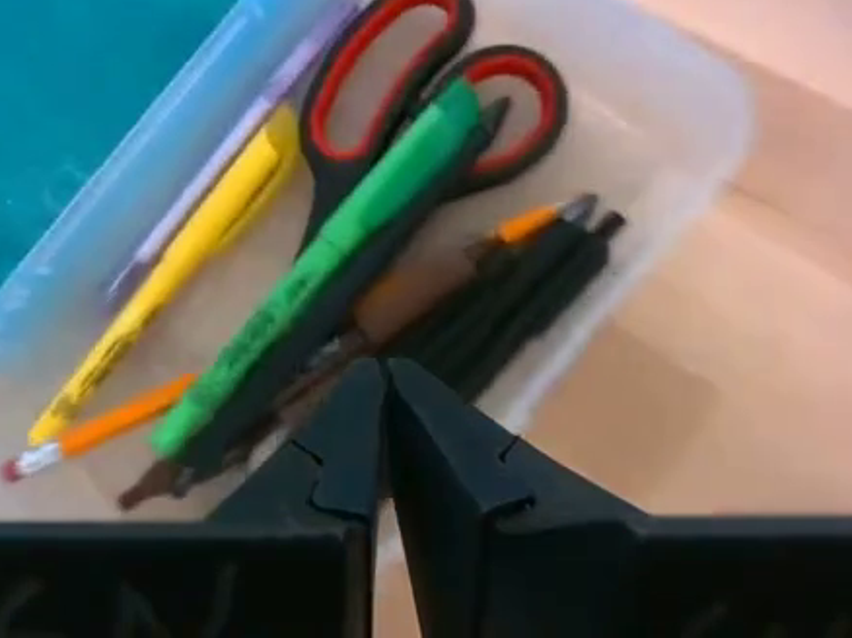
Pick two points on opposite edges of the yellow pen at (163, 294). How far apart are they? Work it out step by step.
Physical size ≈ 13.6 cm
Endpoints: (53, 438), (297, 123)
Apparent size = √((297 - 53)² + (438 - 123)²) = 398 px
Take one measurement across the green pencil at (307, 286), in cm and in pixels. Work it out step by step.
Physical size ≈ 14.5 cm
Endpoints: (162, 455), (474, 92)
Apparent size = √((474 - 162)² + (455 - 92)²) = 479 px
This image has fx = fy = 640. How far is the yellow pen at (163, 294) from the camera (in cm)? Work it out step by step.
Distance from the camera = focal length × physical size / apparent size = 640 × 13.6 / 398 = 21.9 cm
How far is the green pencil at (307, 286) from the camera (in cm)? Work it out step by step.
Distance from the camera = focal length × physical size / apparent size = 640 × 14.5 / 479 = 19.4 cm
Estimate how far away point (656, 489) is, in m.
0.177
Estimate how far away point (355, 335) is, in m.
0.197
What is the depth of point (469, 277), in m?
0.188
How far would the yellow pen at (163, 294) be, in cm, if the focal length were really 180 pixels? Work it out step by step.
Distance from the camera = focal length × physical size / apparent size = 180 × 13.6 / 398 = 6.2 cm
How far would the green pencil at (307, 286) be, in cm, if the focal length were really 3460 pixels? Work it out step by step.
Distance from the camera = focal length × physical size / apparent size = 3460 × 14.5 / 479 = 104.7 cm
